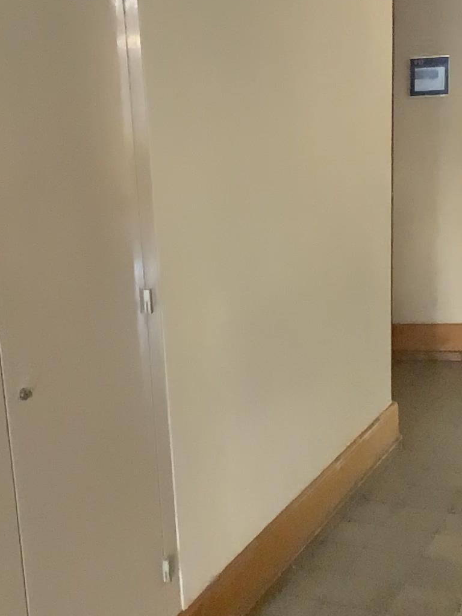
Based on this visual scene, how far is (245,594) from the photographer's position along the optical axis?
2.88 meters

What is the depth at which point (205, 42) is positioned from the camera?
2.55m

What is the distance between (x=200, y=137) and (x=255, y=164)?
342 mm

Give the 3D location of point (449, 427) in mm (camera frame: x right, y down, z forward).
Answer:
(1030, 560, 4491)

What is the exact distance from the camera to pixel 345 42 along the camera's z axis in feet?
11.1

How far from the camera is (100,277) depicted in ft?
7.02

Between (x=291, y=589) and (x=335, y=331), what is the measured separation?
960 millimetres

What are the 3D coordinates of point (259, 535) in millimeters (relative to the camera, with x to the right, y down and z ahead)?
(90, 721, 3014)

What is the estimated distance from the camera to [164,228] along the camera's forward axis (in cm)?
241

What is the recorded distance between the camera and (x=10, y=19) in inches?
72.0

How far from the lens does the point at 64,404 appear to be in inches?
79.9

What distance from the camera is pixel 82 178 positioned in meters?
2.06

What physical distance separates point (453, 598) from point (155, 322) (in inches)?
53.8

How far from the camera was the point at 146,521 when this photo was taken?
2377 mm

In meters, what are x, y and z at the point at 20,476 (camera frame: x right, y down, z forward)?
(-0.42, 0.34, 1.91)
